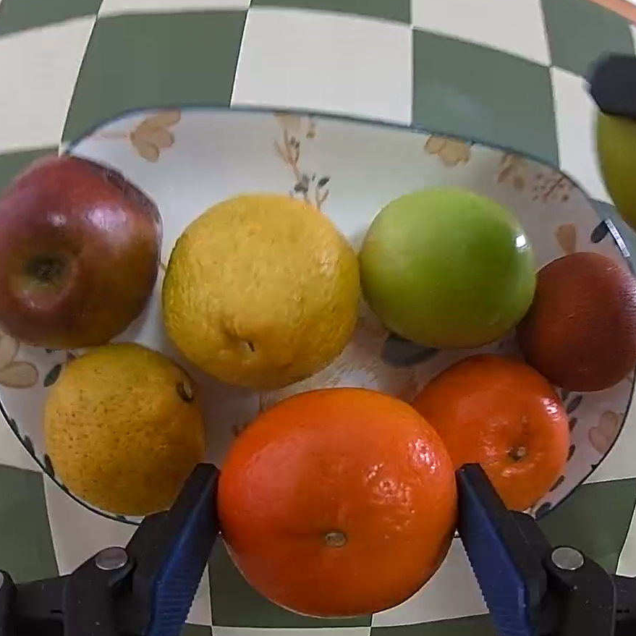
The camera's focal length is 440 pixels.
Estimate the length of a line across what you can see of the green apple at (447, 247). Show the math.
Physical size ~ 5.3 cm
Opposite edges: (447, 187), (447, 349)
Apparent size = 349 - 187 = 162 px
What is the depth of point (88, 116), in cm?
15.8
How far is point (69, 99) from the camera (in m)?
0.155
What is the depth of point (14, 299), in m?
0.101
